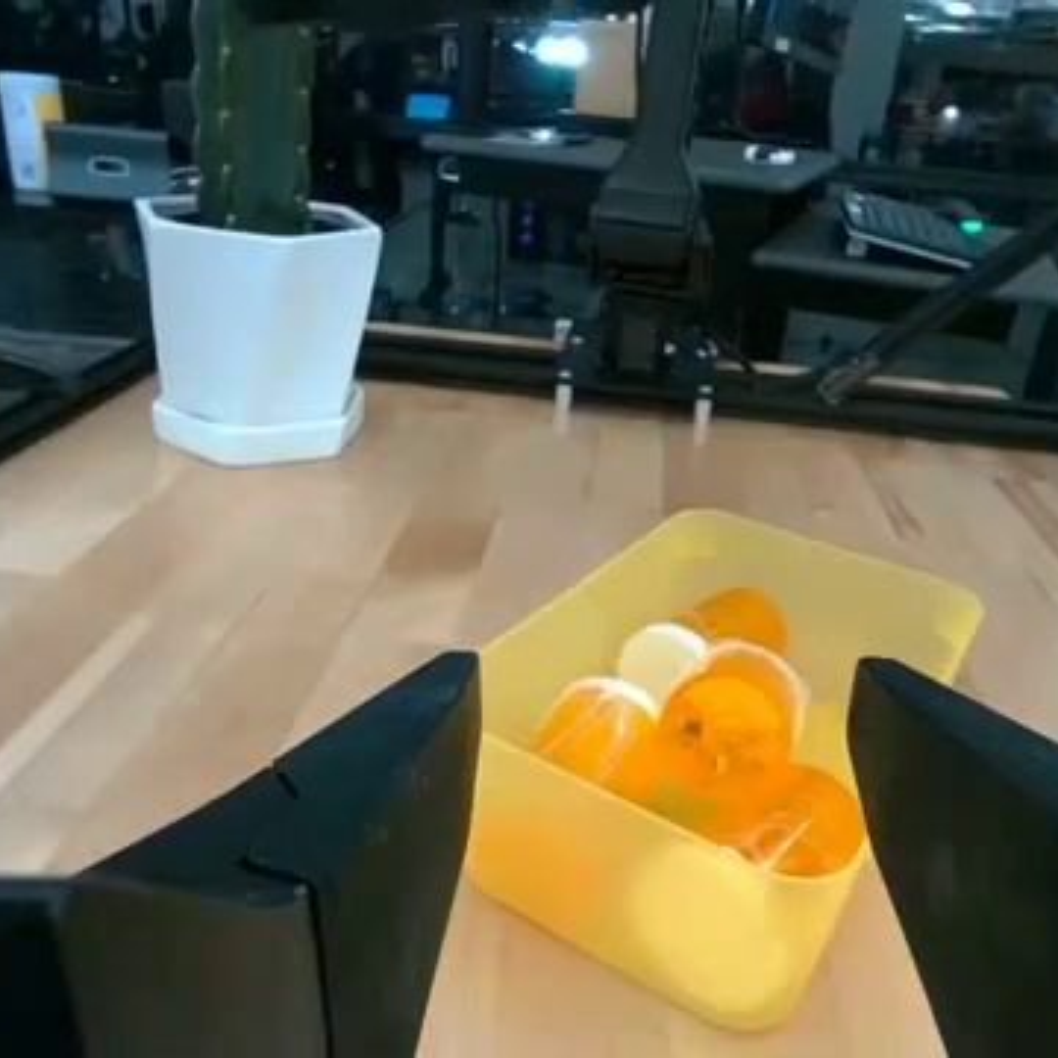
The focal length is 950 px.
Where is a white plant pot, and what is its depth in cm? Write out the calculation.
Location: (260, 295)
Endpoints: (258, 236), (258, 462)
Size in pixels = 462 - 236 = 226 px
True size ≈ 13.4 cm
Distance = focal length * true size / size in pixels = 950 * 13.4 / 226 = 56.3 cm
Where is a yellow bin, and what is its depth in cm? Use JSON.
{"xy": [703, 924], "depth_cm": 24.5}
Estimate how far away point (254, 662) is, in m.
0.395
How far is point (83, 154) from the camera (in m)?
1.905
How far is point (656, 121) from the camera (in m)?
0.669
